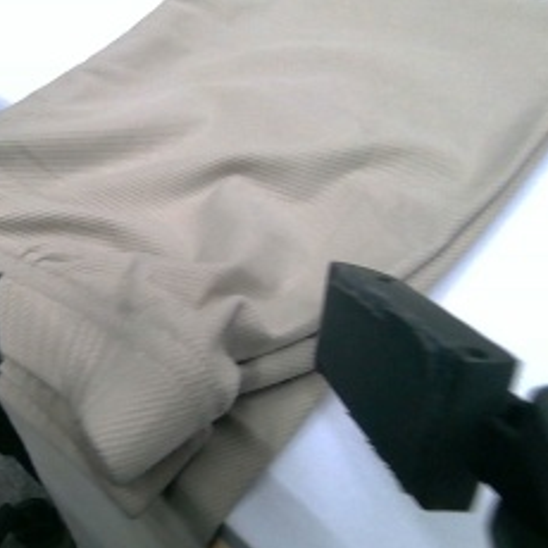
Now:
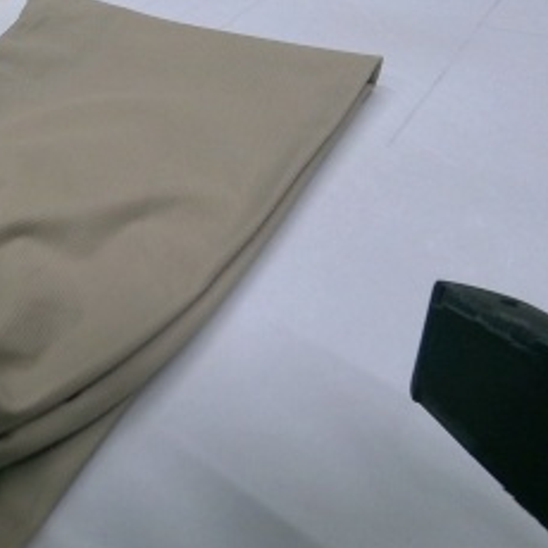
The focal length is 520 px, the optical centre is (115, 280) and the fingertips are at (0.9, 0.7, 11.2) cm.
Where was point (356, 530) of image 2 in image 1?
out of view
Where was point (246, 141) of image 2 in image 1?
[475, 98]
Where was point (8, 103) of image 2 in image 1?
[202, 44]
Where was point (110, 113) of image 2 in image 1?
[313, 60]
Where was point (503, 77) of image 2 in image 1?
out of view
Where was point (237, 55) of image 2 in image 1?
[455, 7]
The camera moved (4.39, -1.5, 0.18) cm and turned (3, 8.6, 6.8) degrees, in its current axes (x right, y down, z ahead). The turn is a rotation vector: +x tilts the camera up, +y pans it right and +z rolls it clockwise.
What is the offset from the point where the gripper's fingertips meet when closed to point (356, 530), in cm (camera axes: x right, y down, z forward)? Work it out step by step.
Match in image 1: out of view, so can't triangulate
Depth by eye ≈ 11.7 cm
Right of the camera = (x − centre x) × depth ÷ focal length = (356 − 115) × 11.7 ÷ 520 = 5.4 cm
Down from the camera = (y − centre y) × depth ÷ focal length = (530 − 280) × 11.7 ÷ 520 = 5.6 cm
From the fingertips = (right, down, depth) − fingertips = (5.4, 5.6, 11.7) − (0.9, 0.7, 11.2) = (4.5, 4.9, 0.5) cm
Between the fingers? no
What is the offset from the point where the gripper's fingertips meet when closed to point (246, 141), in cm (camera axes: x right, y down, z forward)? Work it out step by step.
Match in image 1: (475, 98)
Lens distortion: small
With the camera's turn undone = (475, 98) rotated by (-3, -8.6, -6.8) degrees = (345, 109)
Parallax in x = 345 − 246 = 99 px
Pixels from centre = 345 − 115 = 230 px
Depth = (focal length × move right − pixels from centre × move ahead) ÷ parallax = (520 × 4.39 − 230 × 0.18) ÷ 99 = (2282.8 − 41.4) ÷ 99 = 2241.4 ÷ 99 = 22.6 cm
Right of the camera = (x − centre x) × depth ÷ focal length = (246 − 115) × 22.6 ÷ 520 = 5.7 cm
Down from the camera = (y − centre y) × depth ÷ focal length = (141 − 280) × 22.6 ÷ 520 = -6.0 cm
From the fingertips = (right, down, depth) − fingertips = (5.7, -6.0, 22.6) − (0.9, 0.7, 11.2) = (4.8, -6.7, 11.4) cm
Between the fingers? no
